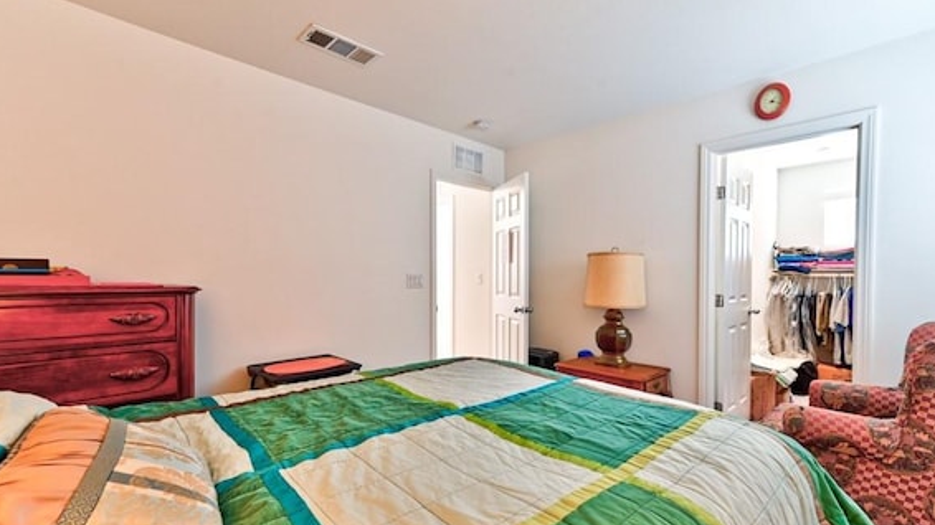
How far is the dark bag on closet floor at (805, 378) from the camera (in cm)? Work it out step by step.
Edges: (810, 360), (800, 396)
Physical span ≈ 35.9 cm
Span in pixels = √((810 − 800)² + (396 − 360)²) = 37 px
Focal length ≈ 410 px
Distance = focal length × physical span ÷ span in pixels = 410 × 35.9 ÷ 37 = 397.8 cm
